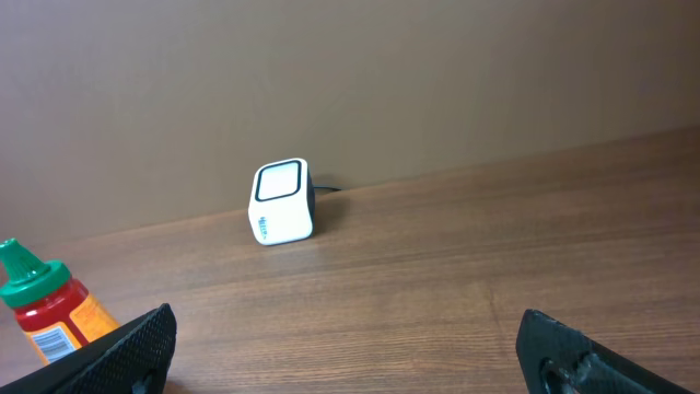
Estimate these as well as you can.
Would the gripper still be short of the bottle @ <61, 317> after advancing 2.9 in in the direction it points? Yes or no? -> yes
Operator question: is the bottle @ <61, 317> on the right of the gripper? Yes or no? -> no
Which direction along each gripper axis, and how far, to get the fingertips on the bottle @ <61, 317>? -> left: 8.3 in, down: 4.7 in, forward: 4.9 in
